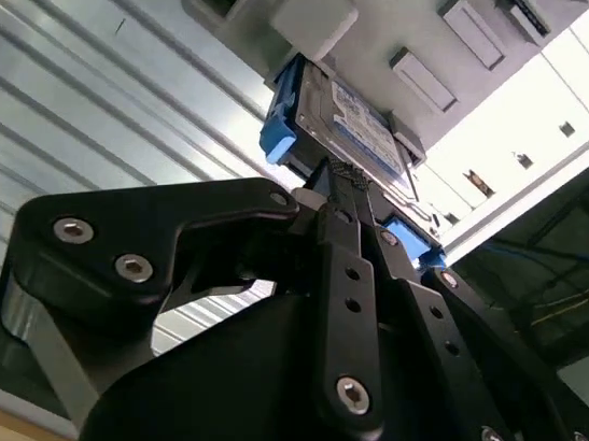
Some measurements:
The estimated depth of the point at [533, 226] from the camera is 52 inches.
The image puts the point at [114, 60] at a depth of 13 inches.
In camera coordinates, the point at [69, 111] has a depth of 14 inches.
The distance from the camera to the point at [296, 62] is 11 inches.
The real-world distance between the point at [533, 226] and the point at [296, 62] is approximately 51 inches.
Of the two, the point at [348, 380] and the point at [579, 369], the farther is the point at [579, 369].
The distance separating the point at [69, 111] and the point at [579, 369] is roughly 77 inches.
